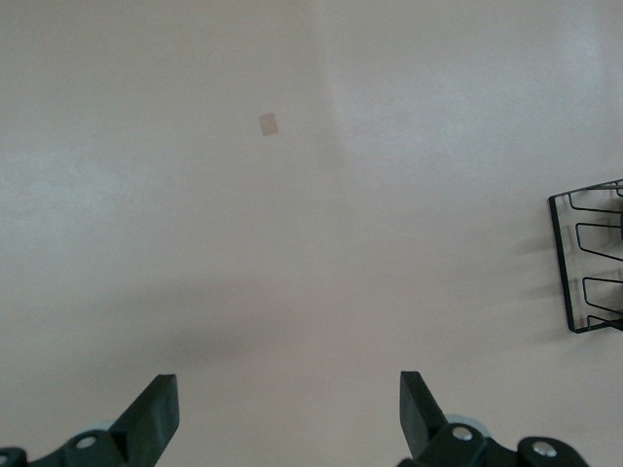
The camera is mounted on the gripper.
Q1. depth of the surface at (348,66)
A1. Approximately 55.6 cm.

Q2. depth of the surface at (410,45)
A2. Approximately 55.6 cm.

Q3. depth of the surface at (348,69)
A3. Approximately 55.7 cm.

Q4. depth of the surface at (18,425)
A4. Approximately 59.1 cm.

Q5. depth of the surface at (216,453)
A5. Approximately 60.7 cm.

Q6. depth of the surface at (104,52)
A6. Approximately 54.2 cm.

